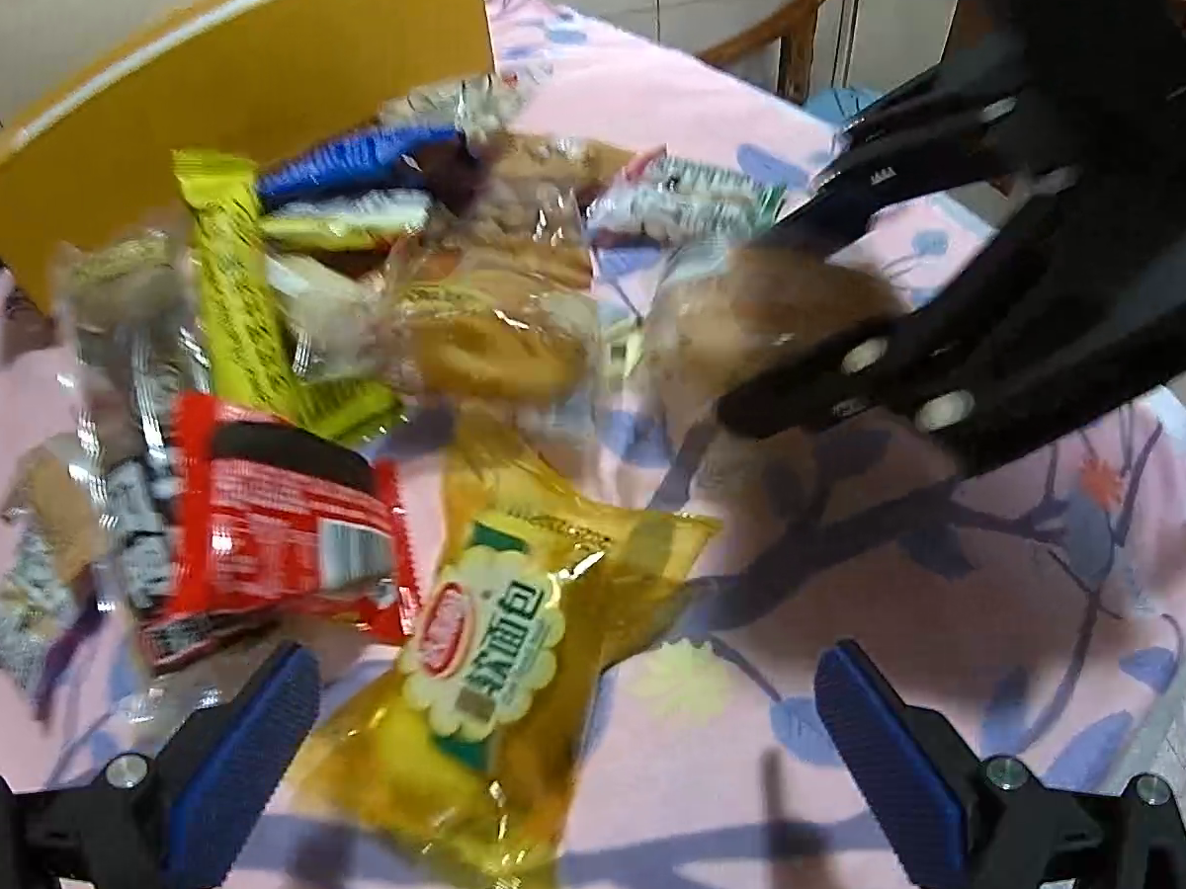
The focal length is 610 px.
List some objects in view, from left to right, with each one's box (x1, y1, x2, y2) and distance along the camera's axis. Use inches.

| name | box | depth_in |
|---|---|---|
| red snack packet | [171, 392, 420, 645] | 5.3 |
| yellow snack bar | [174, 150, 299, 424] | 6.7 |
| blue snack packet | [257, 124, 465, 209] | 8.5 |
| yellow snack bar | [260, 191, 431, 251] | 7.7 |
| yellow snack bar | [298, 377, 404, 445] | 7.9 |
| yellow packaged bread | [397, 250, 597, 407] | 6.6 |

